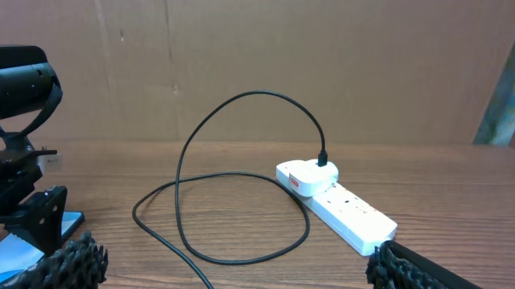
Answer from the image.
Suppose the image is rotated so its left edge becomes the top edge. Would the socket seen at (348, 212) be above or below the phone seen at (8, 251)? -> below
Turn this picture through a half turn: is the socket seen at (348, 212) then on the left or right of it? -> left
